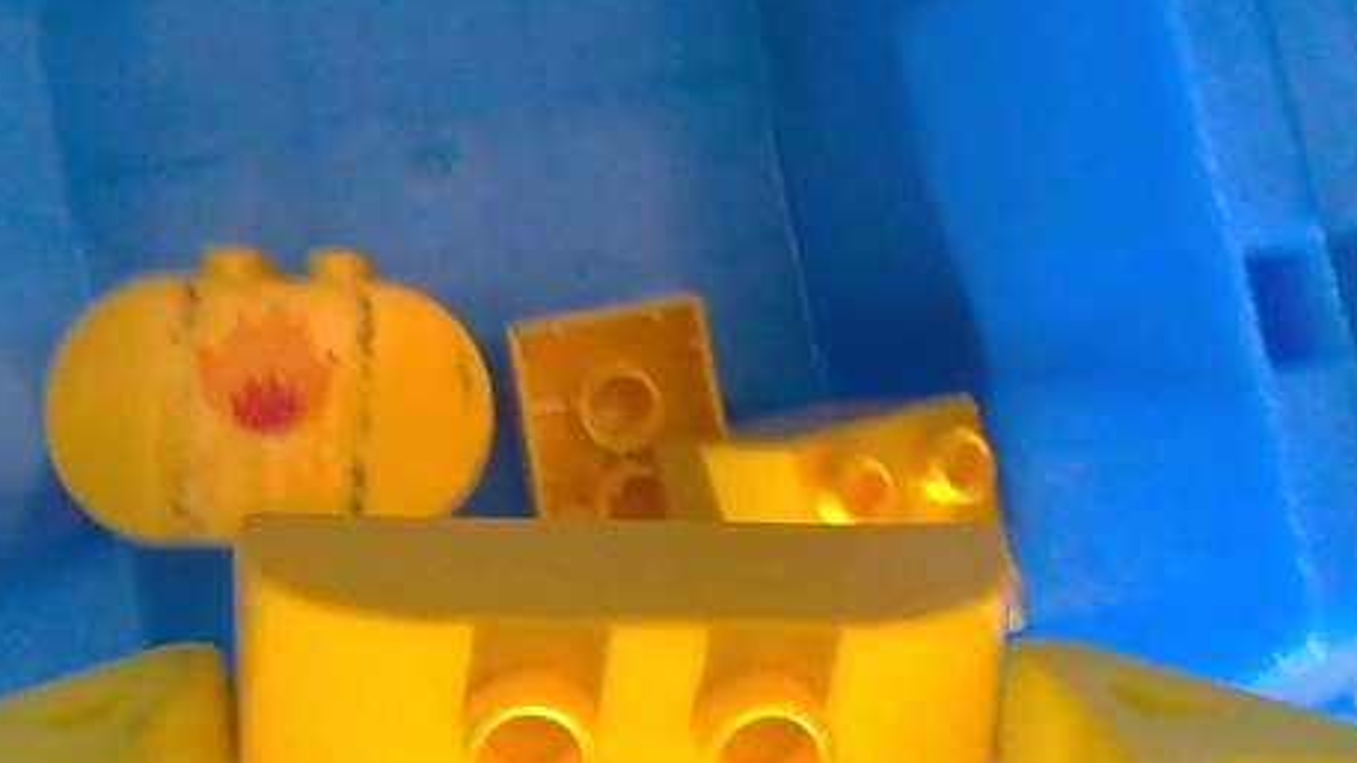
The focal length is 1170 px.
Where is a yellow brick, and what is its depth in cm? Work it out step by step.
Pixel: (556, 749)
Endpoints: (242, 751), (990, 751)
Span in the image = 990 - 242 = 748 px
Real span ≈ 5.6 cm
Distance from the camera = focal length × real span / span in the image = 1170 × 5.6 / 748 = 8.8 cm
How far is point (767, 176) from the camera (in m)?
0.215
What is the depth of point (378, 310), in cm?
16.9
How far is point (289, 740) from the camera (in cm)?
8.4
